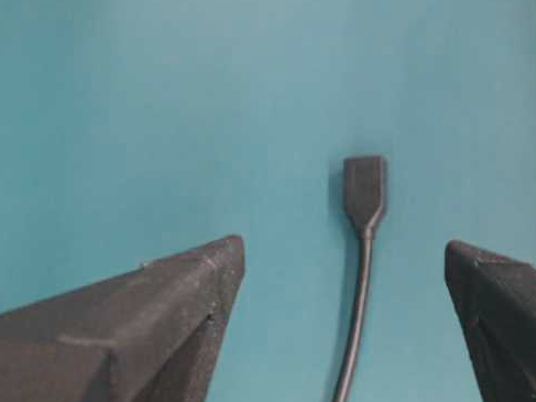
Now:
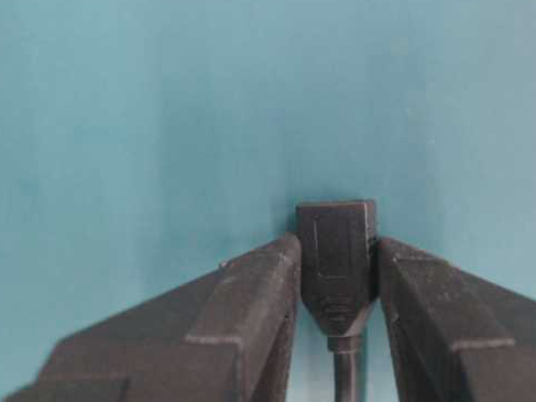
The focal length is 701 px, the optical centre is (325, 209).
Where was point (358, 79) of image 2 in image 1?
[371, 67]
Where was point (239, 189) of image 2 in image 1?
[296, 118]
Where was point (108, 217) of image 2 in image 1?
[217, 126]
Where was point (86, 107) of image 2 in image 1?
[217, 66]
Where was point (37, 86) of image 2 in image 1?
[191, 52]
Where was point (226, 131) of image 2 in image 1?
[293, 86]
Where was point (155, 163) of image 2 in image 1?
[250, 99]
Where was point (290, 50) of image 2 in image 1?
[336, 49]
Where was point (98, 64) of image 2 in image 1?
[228, 44]
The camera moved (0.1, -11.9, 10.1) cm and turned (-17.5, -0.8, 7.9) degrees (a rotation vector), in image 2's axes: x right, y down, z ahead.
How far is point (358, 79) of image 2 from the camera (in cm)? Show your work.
Same point in image 1: (371, 67)
Lens distortion: small
With the camera's turn undone = (371, 67) rotated by (17.5, 0.8, -7.9) degrees = (349, -185)
Parallax in y = -185 - 79 = -264 px
Pixels from centre = -185 - 209 = -394 px
Depth = (focal length * move down - pixels from centre * move ahead) / parallax = (701 * (-11.9) - (-394) * 10.1) / (-264) = (-8341.9 - (-3979.4)) / (-264) = -4362.5 / (-264) = 16.5 cm
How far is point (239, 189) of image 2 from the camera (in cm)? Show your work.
Same point in image 1: (296, 118)
Lens distortion: small
With the camera's turn undone = (296, 118) rotated by (17.5, 0.8, -7.9) degrees = (275, -111)
Parallax in y = -111 - 189 = -300 px
Pixels from centre = -111 - 209 = -320 px
Depth = (focal length * move down - pixels from centre * move ahead) / parallax = (701 * (-11.9) - (-320) * 10.1) / (-300) = (-8341.9 - (-3232)) / (-300) = -5109.9 / (-300) = 17.0 cm
